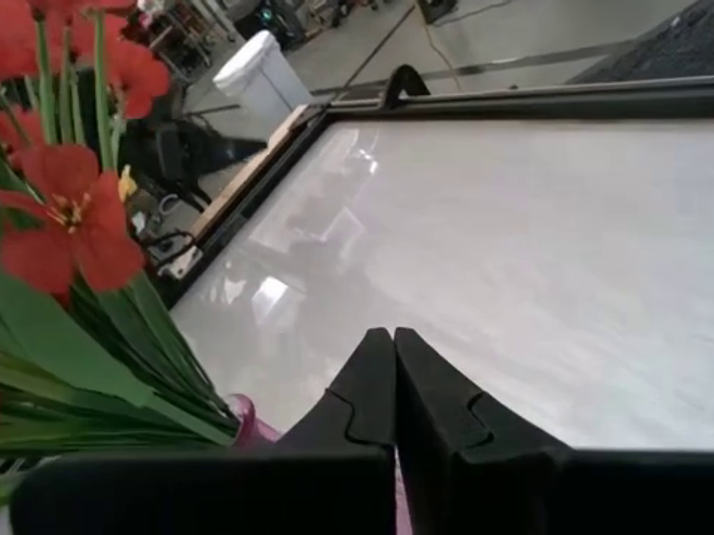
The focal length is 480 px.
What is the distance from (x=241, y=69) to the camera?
285.2 cm

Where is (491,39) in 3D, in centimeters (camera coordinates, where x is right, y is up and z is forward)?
(70.3, 119.6, 253.1)

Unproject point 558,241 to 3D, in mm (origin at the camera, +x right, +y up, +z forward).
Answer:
(146, 19, 352)

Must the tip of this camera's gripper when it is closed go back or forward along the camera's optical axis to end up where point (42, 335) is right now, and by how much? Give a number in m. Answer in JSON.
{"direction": "forward", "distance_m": 0.023}

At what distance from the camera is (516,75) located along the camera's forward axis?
217.8 centimetres

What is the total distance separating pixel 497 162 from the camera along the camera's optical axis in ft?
1.481

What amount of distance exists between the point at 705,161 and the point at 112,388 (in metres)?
0.368

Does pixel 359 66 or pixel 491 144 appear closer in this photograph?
pixel 491 144

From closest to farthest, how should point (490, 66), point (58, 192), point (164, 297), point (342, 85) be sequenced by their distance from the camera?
point (58, 192), point (164, 297), point (490, 66), point (342, 85)

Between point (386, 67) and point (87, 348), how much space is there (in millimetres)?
3280

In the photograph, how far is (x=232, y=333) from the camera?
0.541 metres

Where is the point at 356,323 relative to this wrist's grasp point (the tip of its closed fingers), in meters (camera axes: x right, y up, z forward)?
(-0.009, -0.030, 0.319)

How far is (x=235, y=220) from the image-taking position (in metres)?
0.711

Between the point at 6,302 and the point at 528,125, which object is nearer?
the point at 6,302

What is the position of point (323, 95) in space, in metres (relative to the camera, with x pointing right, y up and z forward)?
(-0.244, 1.241, 3.478)

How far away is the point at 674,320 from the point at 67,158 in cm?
29.6

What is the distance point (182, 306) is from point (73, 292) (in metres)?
0.549

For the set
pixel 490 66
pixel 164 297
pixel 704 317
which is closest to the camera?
pixel 704 317

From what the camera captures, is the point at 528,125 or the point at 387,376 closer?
the point at 387,376

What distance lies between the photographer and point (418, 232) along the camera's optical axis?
45.6 cm

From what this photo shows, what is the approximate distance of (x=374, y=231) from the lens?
501 mm

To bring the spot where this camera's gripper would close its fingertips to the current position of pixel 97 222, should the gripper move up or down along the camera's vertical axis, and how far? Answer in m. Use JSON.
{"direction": "up", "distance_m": 0.031}

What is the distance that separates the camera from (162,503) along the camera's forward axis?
0.113 ft

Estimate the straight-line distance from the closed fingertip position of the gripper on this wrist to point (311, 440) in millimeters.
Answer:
52

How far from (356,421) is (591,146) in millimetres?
397

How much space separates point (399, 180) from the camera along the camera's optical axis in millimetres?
536

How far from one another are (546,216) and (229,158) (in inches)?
14.12
